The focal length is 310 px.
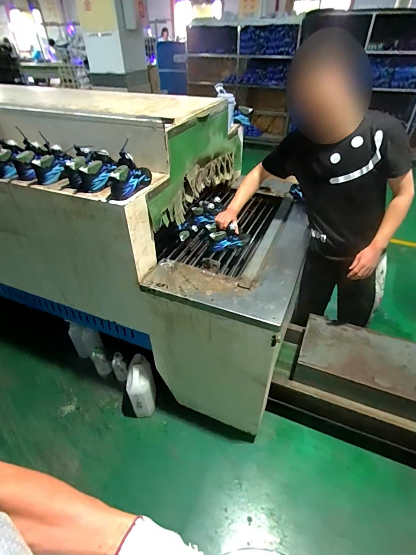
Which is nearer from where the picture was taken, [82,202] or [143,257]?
[82,202]

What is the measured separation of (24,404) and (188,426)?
94.6cm

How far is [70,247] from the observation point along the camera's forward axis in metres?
1.14

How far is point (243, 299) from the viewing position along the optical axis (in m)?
1.02

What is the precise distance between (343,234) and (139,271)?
856 mm

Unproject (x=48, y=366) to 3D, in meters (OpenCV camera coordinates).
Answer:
(-0.942, 0.528, 1.813)

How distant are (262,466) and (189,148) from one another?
4.651 ft

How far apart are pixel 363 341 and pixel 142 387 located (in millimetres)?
1038

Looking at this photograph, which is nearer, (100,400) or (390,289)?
(100,400)

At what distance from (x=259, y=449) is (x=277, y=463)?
0.10 meters

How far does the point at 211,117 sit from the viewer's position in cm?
130.2

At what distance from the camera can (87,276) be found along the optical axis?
3.998 ft

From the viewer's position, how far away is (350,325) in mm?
1472

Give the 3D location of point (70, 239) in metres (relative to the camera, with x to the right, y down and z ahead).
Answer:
(-0.498, -0.137, 1.109)

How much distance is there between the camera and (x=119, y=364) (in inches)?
61.92

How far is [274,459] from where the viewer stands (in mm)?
1439

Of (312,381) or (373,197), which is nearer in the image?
(373,197)

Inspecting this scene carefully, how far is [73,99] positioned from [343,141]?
1386 mm

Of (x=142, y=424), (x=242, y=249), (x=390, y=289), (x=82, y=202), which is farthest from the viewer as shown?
(x=390, y=289)

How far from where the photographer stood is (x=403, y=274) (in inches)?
95.55

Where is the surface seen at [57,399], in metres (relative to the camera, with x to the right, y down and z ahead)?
(-0.832, 0.670, 1.687)

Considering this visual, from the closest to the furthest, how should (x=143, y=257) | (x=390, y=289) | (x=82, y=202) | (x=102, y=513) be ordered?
(x=102, y=513), (x=82, y=202), (x=143, y=257), (x=390, y=289)

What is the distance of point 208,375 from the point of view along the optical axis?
4.185 ft
